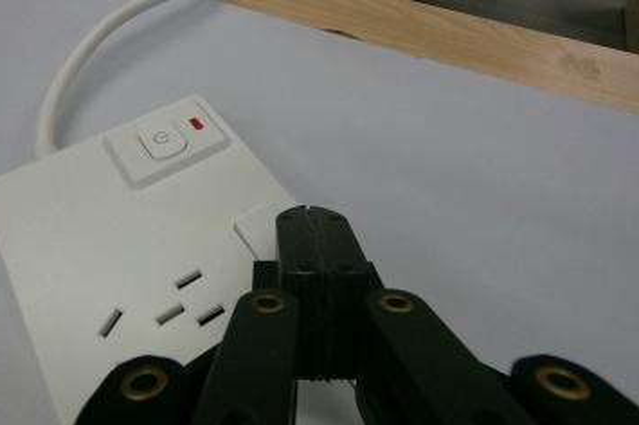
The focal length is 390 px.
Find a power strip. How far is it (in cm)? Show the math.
Position in the image: (117, 262)
Edge pixels: (20, 308), (288, 194)
Apparent span = √((288 - 20)² + (308 - 194)²) = 291 px
Actual span ≈ 8.3 cm
Depth = focal length · actual span / apparent span = 390 · 8.3 / 291 = 11.1 cm
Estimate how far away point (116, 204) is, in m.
0.124
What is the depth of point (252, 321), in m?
0.068
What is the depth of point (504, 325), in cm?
12.9
